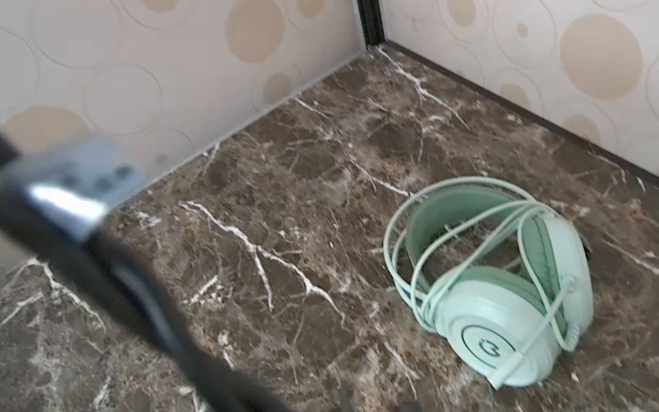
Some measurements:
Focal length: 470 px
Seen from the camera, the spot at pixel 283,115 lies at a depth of 76.0 centimetres.
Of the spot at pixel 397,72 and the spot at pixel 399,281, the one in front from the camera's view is the spot at pixel 399,281.
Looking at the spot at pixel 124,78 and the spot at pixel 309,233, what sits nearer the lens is the spot at pixel 309,233.
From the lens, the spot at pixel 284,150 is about 70.2 centimetres away.
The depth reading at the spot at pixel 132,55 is 68.3 centimetres.
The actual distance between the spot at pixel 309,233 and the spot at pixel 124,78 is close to 35.2 centimetres.
